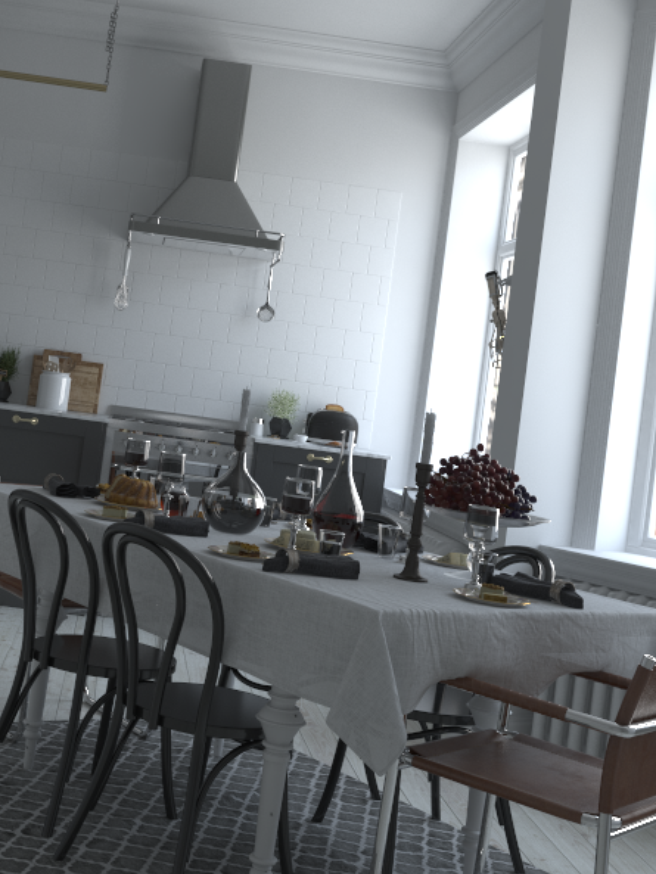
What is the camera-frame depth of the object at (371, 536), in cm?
398.6
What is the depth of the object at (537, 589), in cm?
333.7
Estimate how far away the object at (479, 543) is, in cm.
329.0
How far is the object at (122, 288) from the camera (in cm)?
737.8
